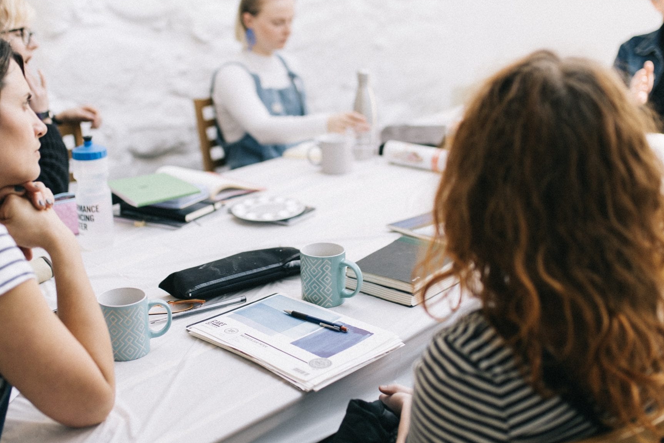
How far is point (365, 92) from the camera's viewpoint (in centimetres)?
226

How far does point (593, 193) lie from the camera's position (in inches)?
31.2

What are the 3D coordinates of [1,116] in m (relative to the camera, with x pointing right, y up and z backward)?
(-0.45, 0.14, -1.01)

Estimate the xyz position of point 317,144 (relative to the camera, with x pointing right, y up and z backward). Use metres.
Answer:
(-0.05, 0.24, -2.33)

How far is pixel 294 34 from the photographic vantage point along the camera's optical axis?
352cm

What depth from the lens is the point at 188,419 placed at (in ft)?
3.35

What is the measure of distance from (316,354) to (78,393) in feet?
1.21

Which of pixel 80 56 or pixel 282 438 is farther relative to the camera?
pixel 80 56

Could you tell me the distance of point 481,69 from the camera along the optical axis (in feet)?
2.92

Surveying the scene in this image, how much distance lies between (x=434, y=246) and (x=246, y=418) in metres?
0.34

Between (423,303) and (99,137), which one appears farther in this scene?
(99,137)

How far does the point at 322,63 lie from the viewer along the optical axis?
3.68m

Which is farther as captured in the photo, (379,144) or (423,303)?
(379,144)

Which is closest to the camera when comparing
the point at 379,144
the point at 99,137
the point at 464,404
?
the point at 464,404

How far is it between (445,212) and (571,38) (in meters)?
3.43

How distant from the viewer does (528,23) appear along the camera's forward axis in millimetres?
4138

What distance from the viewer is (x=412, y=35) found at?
4042mm

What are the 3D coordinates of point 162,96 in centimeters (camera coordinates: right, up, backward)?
(-69, 51, -303)

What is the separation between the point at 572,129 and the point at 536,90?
0.05 meters

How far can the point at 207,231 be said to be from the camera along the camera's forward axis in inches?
67.1

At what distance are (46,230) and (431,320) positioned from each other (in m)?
0.64

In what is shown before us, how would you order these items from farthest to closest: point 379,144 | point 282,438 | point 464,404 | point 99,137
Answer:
1. point 99,137
2. point 379,144
3. point 282,438
4. point 464,404

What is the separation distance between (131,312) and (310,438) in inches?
12.7
